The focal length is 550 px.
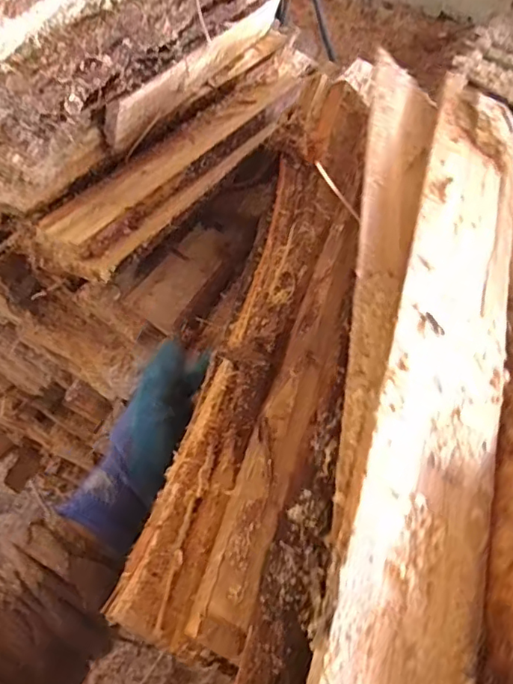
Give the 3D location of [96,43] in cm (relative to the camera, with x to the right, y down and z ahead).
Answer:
(-12.9, -23.8, 47.1)

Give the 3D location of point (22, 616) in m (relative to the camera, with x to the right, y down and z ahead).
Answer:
(-0.144, 0.168, 0.322)

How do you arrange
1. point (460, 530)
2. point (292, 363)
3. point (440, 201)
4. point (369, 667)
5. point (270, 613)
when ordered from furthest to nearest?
point (440, 201) > point (292, 363) > point (460, 530) > point (270, 613) > point (369, 667)

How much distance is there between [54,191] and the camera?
19.61 inches

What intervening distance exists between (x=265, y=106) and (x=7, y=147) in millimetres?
269

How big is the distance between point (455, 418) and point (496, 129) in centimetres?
29.2

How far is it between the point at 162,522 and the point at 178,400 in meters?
0.13

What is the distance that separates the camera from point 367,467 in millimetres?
294

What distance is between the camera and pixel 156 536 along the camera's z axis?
1.031 ft

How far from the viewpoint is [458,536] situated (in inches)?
11.94

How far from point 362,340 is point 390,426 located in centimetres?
6.7

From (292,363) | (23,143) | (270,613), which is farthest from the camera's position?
(23,143)

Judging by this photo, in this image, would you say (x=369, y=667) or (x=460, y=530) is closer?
(x=369, y=667)

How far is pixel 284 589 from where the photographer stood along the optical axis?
0.28 meters

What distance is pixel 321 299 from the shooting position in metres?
0.39

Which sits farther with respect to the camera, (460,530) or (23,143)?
(23,143)

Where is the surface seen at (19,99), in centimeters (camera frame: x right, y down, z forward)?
(-18.2, -18.4, 44.5)

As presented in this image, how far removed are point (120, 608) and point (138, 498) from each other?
96 millimetres

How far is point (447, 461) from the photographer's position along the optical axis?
0.33m

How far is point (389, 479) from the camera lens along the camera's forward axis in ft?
0.97

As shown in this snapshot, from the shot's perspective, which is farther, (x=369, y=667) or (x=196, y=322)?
(x=196, y=322)

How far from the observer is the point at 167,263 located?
54.6cm

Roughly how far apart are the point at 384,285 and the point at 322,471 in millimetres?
141
